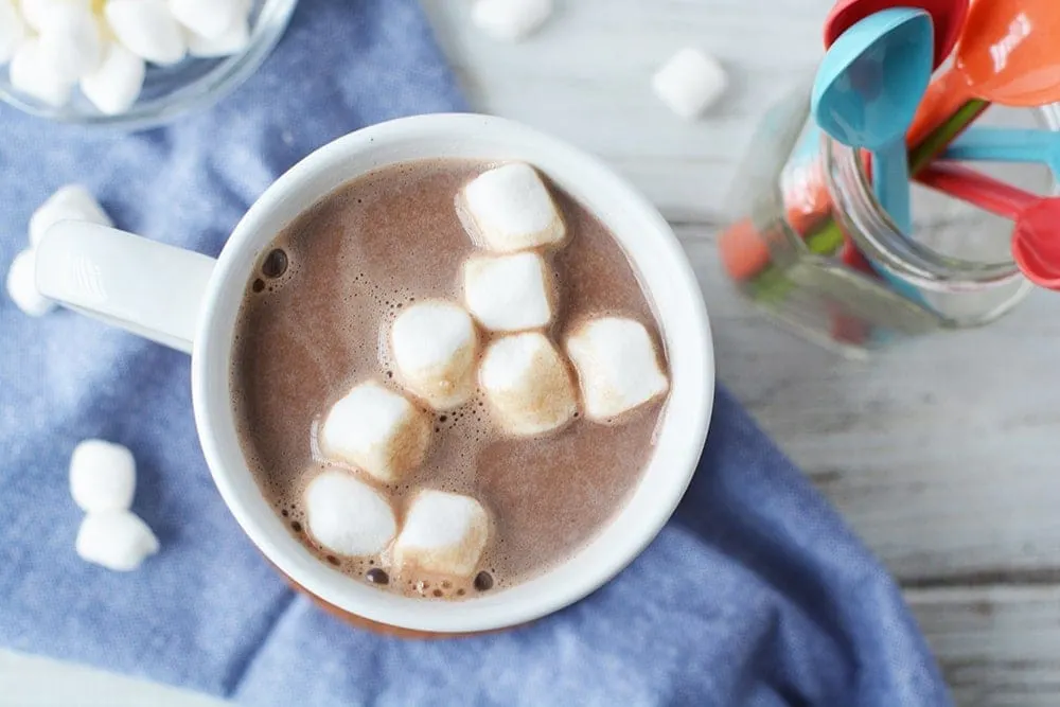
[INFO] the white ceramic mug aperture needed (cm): 8.6
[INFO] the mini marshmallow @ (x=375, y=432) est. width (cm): 1.5
